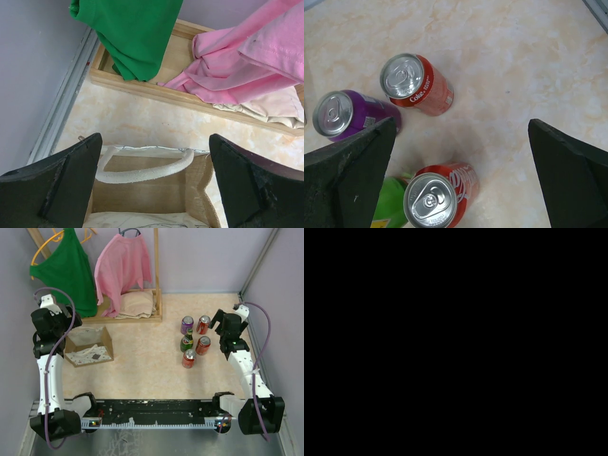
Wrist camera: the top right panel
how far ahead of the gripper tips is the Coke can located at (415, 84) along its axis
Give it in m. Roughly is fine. 0.08 metres
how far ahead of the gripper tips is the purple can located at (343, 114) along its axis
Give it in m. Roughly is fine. 0.06 metres
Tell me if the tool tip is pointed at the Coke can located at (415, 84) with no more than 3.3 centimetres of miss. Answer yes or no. No
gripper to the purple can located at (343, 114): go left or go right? Left
